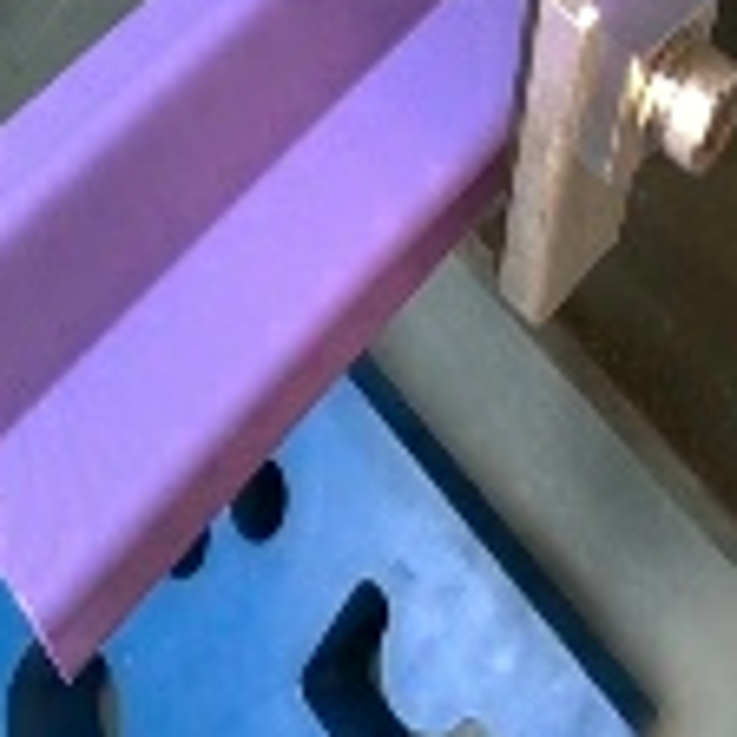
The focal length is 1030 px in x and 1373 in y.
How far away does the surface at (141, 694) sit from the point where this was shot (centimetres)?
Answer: Estimated at 30.3 centimetres.
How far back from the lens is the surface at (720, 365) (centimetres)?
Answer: The camera is 29.3 centimetres from the surface at (720, 365).
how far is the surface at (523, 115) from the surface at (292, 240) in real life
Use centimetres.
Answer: About 3.1 centimetres, straight-line.
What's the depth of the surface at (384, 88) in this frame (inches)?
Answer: Roughly 5.7 inches.
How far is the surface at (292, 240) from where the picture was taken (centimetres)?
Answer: Estimated at 13.1 centimetres.
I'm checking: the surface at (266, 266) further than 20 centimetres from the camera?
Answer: no
